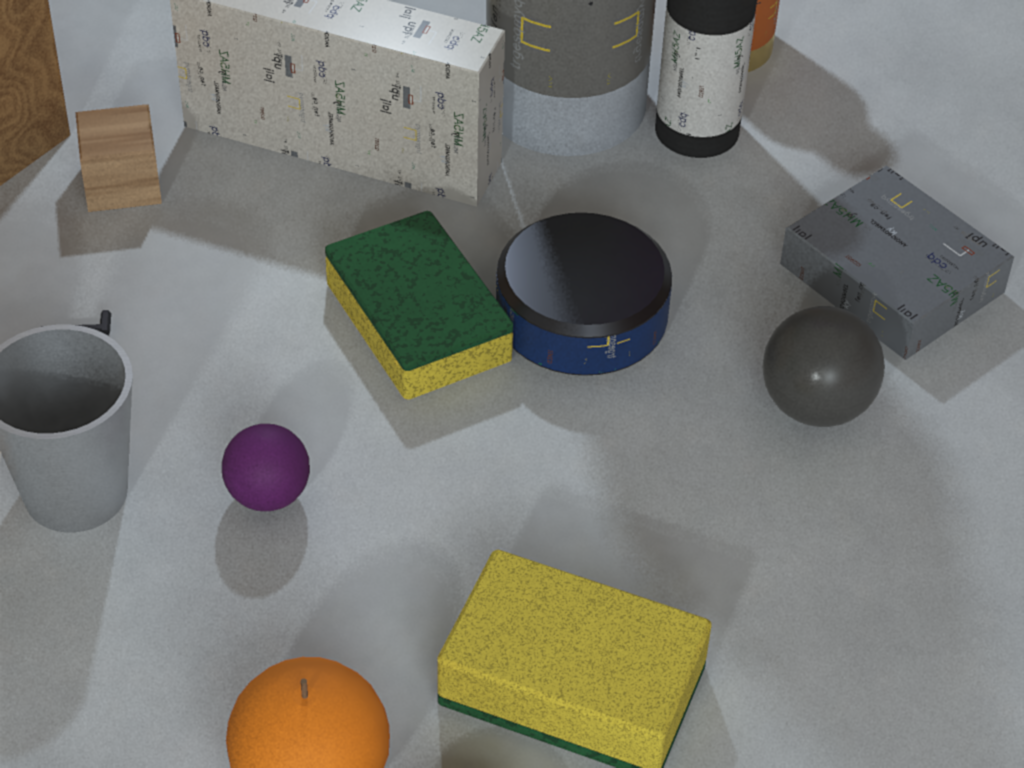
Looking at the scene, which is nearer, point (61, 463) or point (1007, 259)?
point (61, 463)

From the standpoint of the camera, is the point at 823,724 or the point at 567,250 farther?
the point at 567,250

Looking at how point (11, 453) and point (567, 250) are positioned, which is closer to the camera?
point (11, 453)

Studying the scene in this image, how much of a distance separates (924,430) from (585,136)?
24.7 cm

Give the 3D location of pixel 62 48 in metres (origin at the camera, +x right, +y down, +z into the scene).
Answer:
(-0.249, -0.186, 1.217)

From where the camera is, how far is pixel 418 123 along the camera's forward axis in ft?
3.644

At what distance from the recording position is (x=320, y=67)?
43.60 inches

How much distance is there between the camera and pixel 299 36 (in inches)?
43.21

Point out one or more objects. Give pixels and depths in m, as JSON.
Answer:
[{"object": "can", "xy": [584, 293], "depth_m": 1.049}, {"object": "cup", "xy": [63, 399], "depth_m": 0.994}]

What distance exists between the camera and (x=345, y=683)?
0.871m

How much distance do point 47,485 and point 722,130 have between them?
1.351 ft

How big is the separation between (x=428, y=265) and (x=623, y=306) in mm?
100

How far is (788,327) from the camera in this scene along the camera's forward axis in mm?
1017

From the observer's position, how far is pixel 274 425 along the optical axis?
988mm

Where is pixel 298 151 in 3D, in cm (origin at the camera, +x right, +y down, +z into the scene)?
(-11.2, -12.2, 115.6)

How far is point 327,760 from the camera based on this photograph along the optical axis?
0.853m

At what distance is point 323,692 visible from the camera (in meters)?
0.863

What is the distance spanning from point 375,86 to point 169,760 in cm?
36.8
